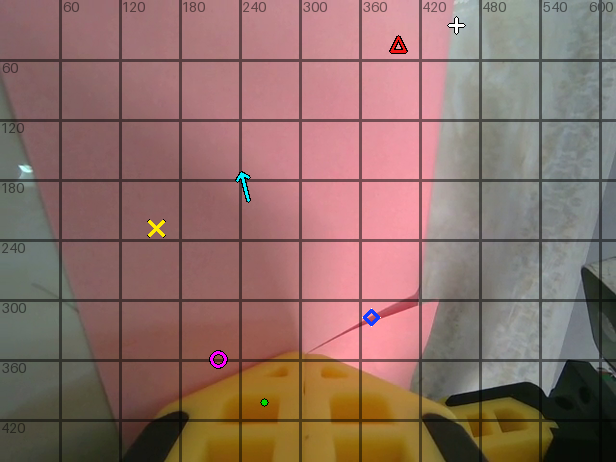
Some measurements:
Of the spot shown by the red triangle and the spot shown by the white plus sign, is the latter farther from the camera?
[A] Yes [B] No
A
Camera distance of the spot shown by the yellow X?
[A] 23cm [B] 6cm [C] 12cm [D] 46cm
B
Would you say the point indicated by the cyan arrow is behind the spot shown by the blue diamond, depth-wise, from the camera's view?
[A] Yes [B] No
B
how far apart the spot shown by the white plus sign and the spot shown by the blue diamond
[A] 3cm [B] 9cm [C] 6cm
B
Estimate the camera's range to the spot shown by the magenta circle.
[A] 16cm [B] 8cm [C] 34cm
B
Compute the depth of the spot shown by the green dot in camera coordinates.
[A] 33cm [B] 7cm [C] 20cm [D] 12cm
B
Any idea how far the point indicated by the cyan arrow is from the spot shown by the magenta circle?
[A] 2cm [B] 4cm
B
